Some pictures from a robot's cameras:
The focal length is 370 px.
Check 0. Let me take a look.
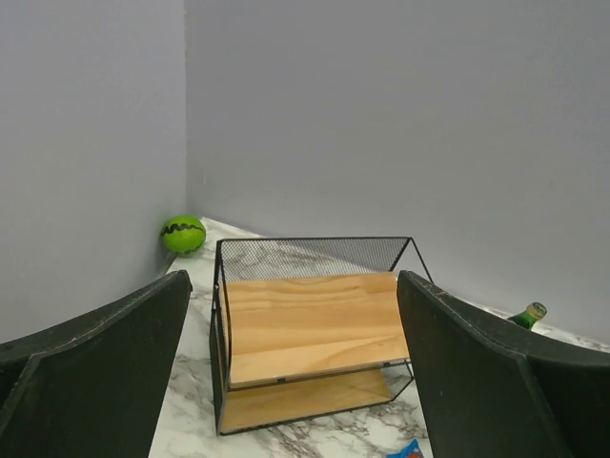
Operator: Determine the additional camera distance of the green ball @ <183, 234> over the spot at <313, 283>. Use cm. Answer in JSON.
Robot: {"value_cm": 14.2}
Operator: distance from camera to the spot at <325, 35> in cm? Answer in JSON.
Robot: {"value_cm": 56.1}
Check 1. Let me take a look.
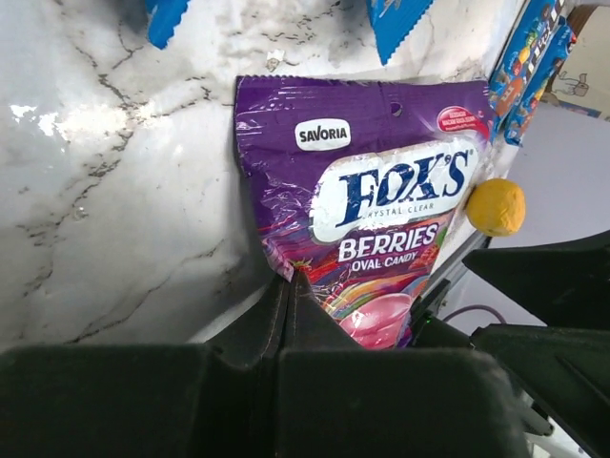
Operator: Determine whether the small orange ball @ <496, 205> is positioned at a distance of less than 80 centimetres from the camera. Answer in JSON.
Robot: {"value": true}
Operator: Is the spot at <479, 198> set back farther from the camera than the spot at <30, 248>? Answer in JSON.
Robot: {"value": true}
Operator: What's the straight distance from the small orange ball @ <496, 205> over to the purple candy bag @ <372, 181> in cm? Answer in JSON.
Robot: {"value_cm": 29.7}
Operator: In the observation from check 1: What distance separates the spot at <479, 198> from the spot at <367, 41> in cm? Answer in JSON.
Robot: {"value_cm": 30.1}
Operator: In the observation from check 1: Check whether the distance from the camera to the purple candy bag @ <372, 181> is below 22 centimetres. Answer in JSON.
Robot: {"value": true}
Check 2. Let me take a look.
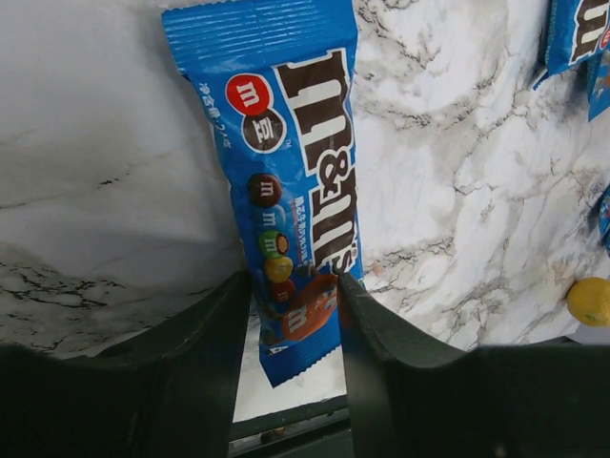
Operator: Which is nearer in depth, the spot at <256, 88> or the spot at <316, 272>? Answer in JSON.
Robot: {"value": "spot at <256, 88>"}
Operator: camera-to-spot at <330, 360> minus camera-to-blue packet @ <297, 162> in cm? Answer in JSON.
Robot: {"value_cm": 10.1}
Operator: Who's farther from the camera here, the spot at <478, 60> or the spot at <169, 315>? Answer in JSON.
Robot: {"value": "spot at <478, 60>"}
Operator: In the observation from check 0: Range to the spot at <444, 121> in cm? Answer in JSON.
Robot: {"value_cm": 60.9}
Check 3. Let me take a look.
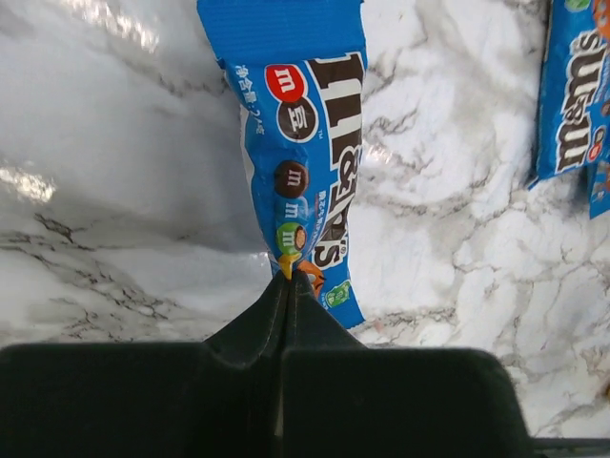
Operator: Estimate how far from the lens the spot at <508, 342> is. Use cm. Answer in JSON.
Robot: {"value_cm": 32.8}
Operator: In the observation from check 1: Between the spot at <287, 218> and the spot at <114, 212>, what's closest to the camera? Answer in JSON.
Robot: {"value": "spot at <114, 212>"}
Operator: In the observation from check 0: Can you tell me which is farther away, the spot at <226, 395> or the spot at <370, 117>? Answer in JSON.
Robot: {"value": "spot at <370, 117>"}
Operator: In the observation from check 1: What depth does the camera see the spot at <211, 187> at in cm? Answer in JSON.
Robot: {"value_cm": 10.9}
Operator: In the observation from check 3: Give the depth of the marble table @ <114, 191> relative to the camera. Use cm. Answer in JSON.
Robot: {"value_cm": 15.2}
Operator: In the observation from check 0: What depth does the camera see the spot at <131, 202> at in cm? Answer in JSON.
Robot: {"value_cm": 58.2}
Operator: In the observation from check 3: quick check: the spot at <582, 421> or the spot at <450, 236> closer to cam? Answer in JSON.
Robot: {"value": "spot at <450, 236>"}
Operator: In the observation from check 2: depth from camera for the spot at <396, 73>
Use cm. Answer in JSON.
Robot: {"value_cm": 15.6}
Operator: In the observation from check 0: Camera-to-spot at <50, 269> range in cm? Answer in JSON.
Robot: {"value_cm": 43.7}
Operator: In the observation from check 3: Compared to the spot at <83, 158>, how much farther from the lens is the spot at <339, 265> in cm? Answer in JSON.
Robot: {"value_cm": 2.8}
